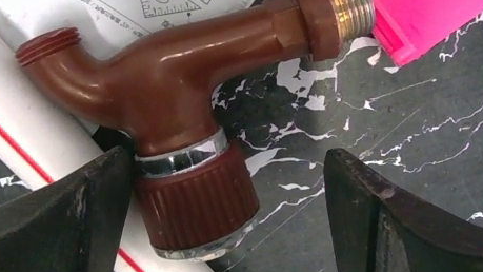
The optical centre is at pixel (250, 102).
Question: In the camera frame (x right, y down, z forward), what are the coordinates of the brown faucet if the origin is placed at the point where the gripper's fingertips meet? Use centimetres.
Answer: (-2.4, -2.1, -1.4)

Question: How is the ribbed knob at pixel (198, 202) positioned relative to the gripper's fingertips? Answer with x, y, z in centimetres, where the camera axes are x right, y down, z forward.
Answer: (-0.7, 1.2, -1.6)

